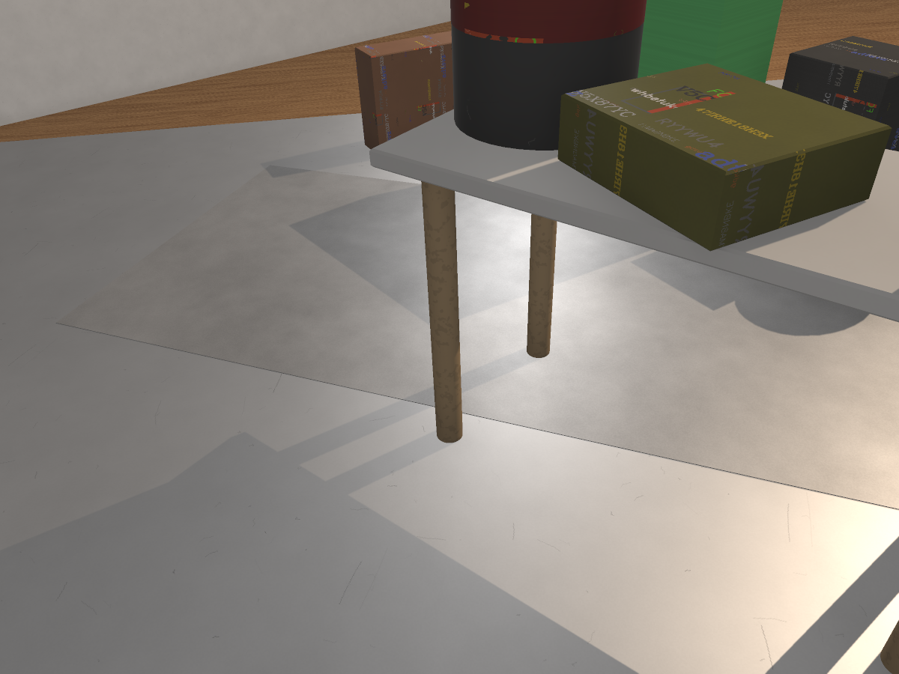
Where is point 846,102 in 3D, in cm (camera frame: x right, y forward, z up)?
(24.9, 46.3, 14.7)

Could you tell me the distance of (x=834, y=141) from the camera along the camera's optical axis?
0.220 meters

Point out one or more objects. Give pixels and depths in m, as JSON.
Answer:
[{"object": "box", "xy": [720, 151], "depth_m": 0.216}]

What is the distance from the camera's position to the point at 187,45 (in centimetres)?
284.9

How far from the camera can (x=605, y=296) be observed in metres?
0.474

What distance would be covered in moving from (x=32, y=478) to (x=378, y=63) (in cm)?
42.4

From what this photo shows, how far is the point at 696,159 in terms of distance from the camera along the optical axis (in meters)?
0.213

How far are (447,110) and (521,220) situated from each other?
17.6 cm

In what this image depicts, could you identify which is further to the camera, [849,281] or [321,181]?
[321,181]

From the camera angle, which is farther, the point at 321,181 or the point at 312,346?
the point at 321,181

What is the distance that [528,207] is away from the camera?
26.0 cm

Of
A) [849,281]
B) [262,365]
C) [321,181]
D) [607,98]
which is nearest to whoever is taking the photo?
[849,281]

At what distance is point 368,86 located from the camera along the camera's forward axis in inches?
25.28

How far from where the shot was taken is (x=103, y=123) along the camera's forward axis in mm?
2562

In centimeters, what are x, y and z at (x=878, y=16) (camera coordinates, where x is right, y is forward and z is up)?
(195.0, 335.4, 145.6)

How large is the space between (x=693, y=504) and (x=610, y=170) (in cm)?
16.7

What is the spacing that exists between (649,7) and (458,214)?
0.196 metres

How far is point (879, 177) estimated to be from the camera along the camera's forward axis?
0.257 m
